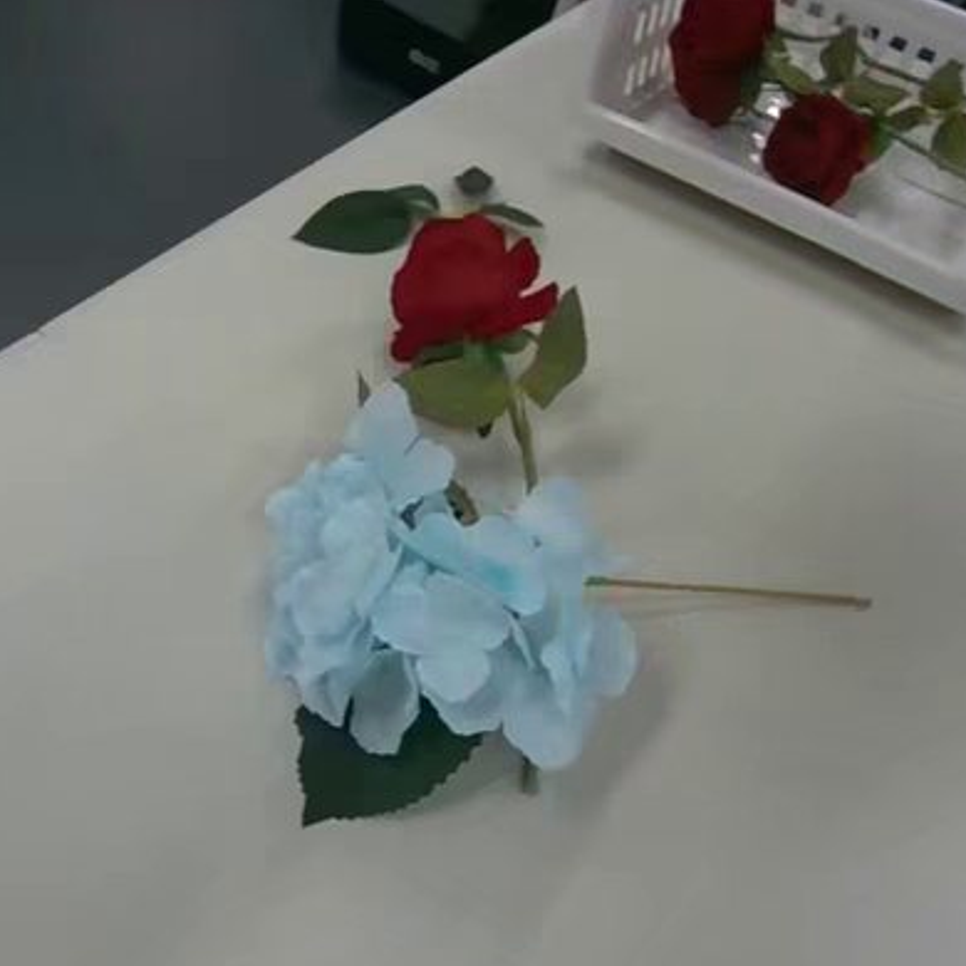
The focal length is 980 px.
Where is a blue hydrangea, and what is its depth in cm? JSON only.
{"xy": [372, 588], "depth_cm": 34.7}
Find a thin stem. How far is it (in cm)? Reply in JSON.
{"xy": [917, 147], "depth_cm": 71.2}
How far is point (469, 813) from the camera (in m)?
0.376
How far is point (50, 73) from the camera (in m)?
2.053
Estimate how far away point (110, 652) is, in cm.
39.1
